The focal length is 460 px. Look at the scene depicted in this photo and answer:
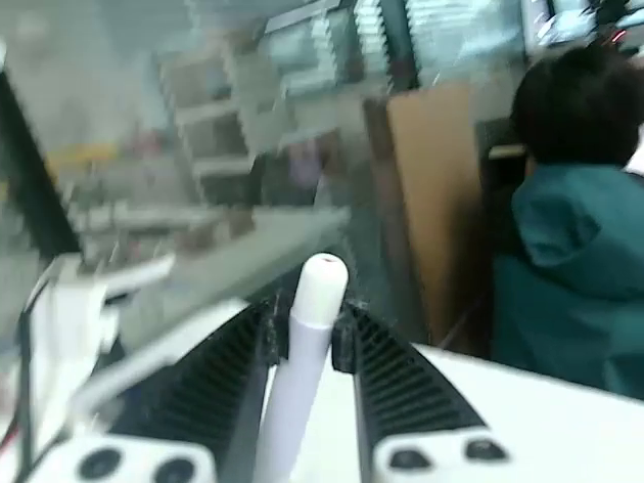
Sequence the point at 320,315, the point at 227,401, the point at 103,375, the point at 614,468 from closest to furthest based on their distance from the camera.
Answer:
the point at 227,401, the point at 320,315, the point at 614,468, the point at 103,375

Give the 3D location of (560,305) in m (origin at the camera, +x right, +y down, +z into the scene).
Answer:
(0.413, 0.111, 0.792)

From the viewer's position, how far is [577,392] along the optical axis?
43.0cm

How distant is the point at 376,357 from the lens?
106 mm

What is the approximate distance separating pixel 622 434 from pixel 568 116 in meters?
0.580

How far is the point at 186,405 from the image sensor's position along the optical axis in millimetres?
90

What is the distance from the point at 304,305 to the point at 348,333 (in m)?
0.015

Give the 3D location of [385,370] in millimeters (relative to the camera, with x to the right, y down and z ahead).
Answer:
(14, 29, 101)

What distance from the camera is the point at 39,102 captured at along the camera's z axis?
672mm

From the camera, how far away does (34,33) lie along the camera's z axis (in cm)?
65.6

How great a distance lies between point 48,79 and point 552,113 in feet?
2.656

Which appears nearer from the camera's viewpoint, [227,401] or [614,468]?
[227,401]

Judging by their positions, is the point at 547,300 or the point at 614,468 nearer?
the point at 614,468

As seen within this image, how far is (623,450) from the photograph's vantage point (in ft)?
1.187

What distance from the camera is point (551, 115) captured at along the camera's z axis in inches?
31.60

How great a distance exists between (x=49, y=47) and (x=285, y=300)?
0.728 meters

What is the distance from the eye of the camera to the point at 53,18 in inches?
26.54

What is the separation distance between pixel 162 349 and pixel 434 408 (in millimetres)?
691

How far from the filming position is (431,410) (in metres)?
0.089

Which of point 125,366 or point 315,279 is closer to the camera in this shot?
point 315,279

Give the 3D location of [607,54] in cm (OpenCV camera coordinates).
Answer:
(47.5, -31.1, 75.8)

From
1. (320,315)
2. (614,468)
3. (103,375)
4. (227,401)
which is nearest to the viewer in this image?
(227,401)

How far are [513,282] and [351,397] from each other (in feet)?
1.644
